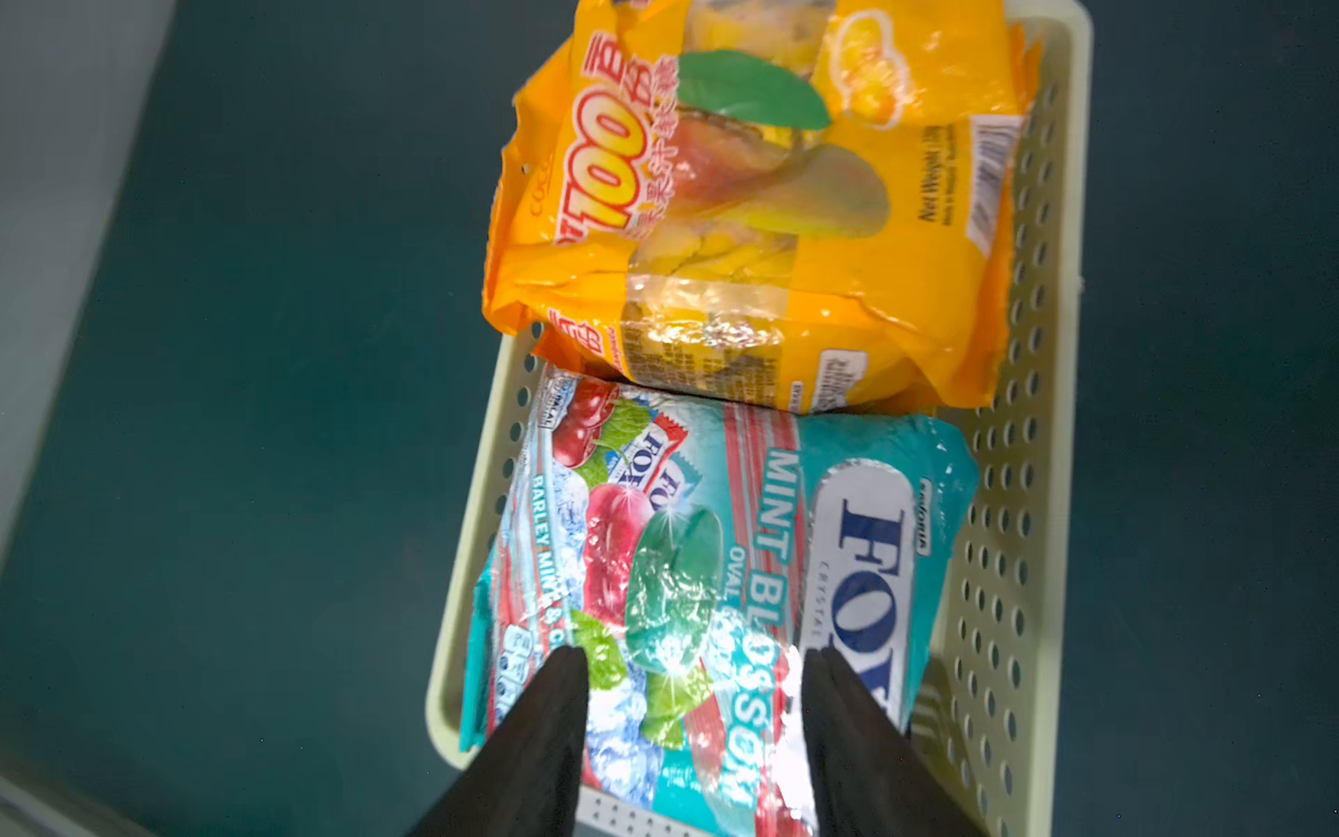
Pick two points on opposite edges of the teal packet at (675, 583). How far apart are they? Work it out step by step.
Physical span ≈ 14.6 cm
Opposite edges: (498, 534), (928, 655)
Span in pixels = sqrt((928 - 498)^2 + (655 - 534)^2) = 447 px
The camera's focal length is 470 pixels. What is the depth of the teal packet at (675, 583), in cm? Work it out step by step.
Distance = focal length * physical span / span in pixels = 470 * 14.6 / 447 = 15.4 cm
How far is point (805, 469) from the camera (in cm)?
14.9
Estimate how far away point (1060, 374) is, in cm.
15.5
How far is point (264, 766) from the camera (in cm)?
29.5
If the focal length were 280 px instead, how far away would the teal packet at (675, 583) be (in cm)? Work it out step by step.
Distance = focal length * physical span / span in pixels = 280 * 14.6 / 447 = 9.1 cm
